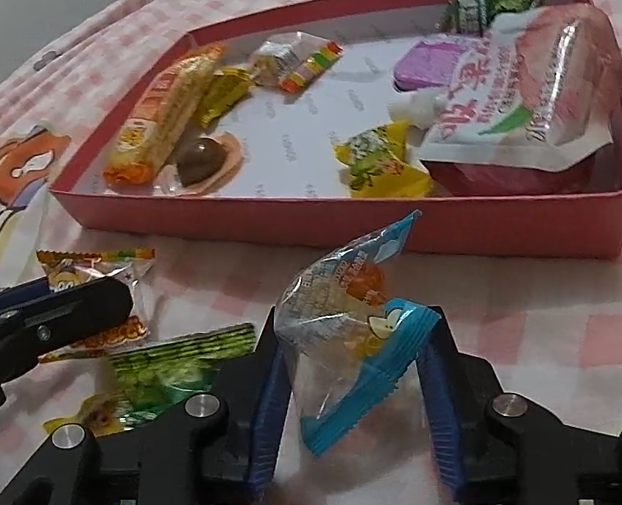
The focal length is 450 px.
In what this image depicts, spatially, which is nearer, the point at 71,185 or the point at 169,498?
the point at 169,498

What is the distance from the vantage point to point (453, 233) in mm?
136

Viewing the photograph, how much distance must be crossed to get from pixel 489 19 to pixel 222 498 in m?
0.228

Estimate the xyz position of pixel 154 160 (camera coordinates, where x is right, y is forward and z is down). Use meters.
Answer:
(-0.089, 0.239, -0.049)

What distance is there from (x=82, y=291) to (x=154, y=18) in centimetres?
48.1

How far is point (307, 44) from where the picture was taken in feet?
0.813

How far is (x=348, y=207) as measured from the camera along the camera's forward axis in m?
0.138

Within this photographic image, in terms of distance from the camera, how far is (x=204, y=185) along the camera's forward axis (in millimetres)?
220

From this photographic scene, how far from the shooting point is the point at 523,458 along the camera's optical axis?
6.3 cm

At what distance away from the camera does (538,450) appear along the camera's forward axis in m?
0.064

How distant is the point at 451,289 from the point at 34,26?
188.2cm

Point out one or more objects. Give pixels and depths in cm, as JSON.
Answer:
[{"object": "red box", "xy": [360, 217], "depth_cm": 14.1}, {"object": "green packet", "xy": [167, 359], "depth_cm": 14.7}]

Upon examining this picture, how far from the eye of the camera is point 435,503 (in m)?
0.107

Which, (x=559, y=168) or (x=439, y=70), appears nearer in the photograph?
(x=559, y=168)

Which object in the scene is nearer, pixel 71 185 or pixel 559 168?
pixel 559 168

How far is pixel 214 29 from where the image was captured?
0.989 ft

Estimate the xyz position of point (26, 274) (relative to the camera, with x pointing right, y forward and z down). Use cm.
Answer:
(-18.3, 25.0, 1.9)

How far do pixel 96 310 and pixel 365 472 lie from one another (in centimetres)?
10.4
